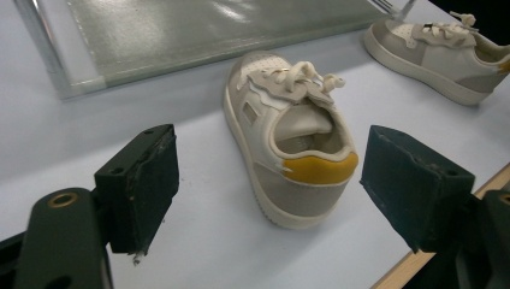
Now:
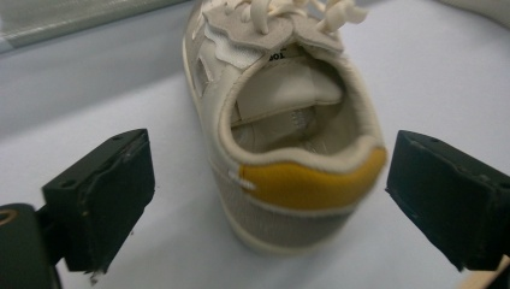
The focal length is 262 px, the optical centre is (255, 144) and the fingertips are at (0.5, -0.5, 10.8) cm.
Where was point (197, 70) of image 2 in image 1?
[243, 109]
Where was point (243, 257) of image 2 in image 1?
[269, 231]
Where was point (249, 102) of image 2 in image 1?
[280, 129]
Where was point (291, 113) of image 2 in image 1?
[298, 140]
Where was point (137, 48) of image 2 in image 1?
[189, 92]
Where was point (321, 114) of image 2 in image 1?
[318, 140]
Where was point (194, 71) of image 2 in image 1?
[240, 109]
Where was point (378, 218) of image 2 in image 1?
[356, 210]
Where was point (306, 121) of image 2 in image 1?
[307, 144]
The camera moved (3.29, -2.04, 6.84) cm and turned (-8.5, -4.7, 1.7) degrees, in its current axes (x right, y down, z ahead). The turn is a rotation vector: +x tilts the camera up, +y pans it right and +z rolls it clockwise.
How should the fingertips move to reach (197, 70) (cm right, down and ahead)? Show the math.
In image 1: (243, 109)
Lens distortion: small
With the camera's turn undone = (243, 109) rotated by (8.5, 4.7, -1.7) degrees = (263, 68)
Disparity in x = 263 - 197 = 66 px
Pixels from centre = 263 - 255 = 8 px
Depth = (focal length * move right - pixels from centre * move ahead) / disparity = (262 * 3.29 - 8 * 6.84) / 66 = (861.98 - 54.72) / 66 = 807.26 / 66 = 12.2 cm
Right of the camera = (x - centre x) * depth / focal length = (197 - 255) * 12.2 / 262 = -2.7 cm
Down from the camera = (y - centre y) * depth / focal length = (70 - 144) * 12.2 / 262 = -3.4 cm
From the fingertips = (right, down, depth) - fingertips = (-2.7, -3.4, 12.2) - (0.5, -0.5, 10.8) = (-3.2, -2.9, 1.4) cm
Between the fingers? no
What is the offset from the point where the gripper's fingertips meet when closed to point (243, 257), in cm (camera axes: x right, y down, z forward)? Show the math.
In image 1: (269, 231)
Lens distortion: small
With the camera's turn undone = (269, 231) rotated by (8.5, 4.7, -1.7) degrees = (292, 189)
Disparity in y = 189 - 257 = -68 px
Pixels from centre = 189 - 144 = 45 px
Depth = (focal length * move down - pixels from centre * move ahead) / disparity = (262 * (-2.04) - 45 * 6.84) / (-68) = (-534.48 - 307.8) / (-68) = -842.28 / (-68) = 12.4 cm
Right of the camera = (x - centre x) * depth / focal length = (243 - 255) * 12.4 / 262 = -0.6 cm
Down from the camera = (y - centre y) * depth / focal length = (257 - 144) * 12.4 / 262 = 5.3 cm
From the fingertips = (right, down, depth) - fingertips = (-0.6, 5.3, 12.4) - (0.5, -0.5, 10.8) = (-1.1, 5.8, 1.6) cm
Between the fingers? no
